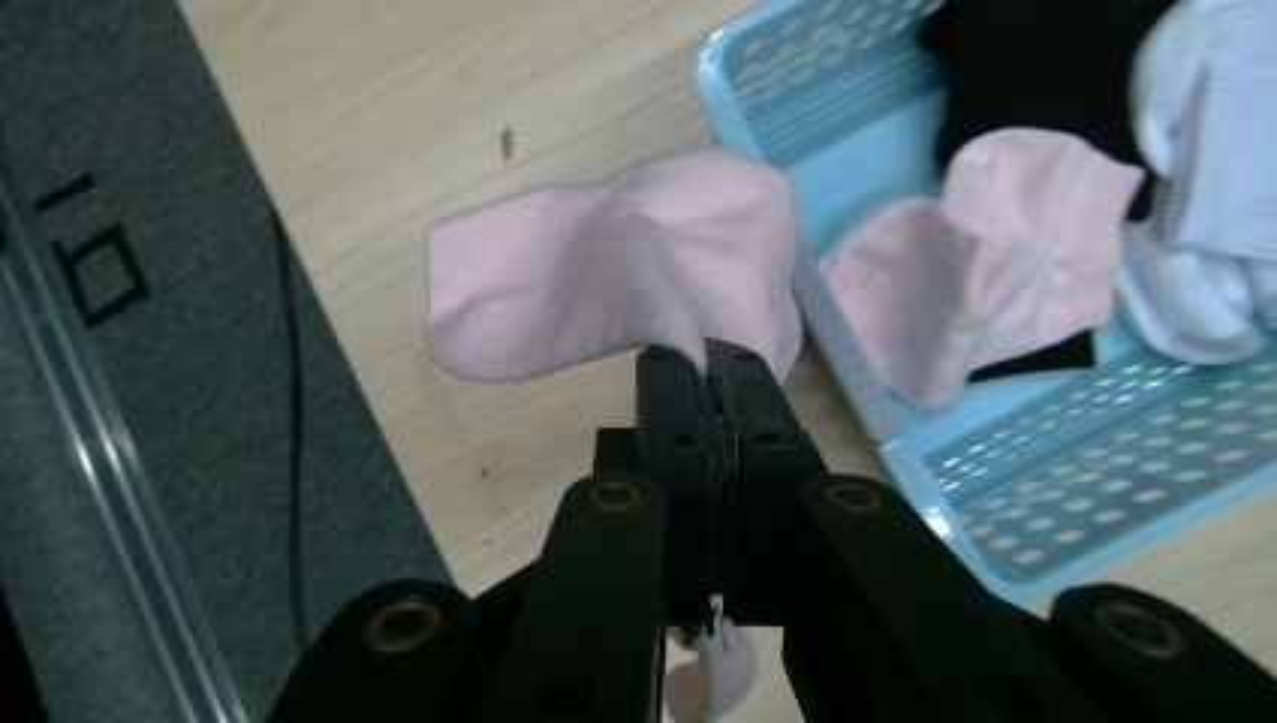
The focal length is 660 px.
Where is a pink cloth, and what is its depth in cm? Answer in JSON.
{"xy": [591, 269], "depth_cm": 15.5}
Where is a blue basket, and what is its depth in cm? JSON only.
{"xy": [1076, 459], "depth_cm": 26.7}
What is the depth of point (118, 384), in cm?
95.7
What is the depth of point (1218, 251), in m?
0.27
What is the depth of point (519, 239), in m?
0.17
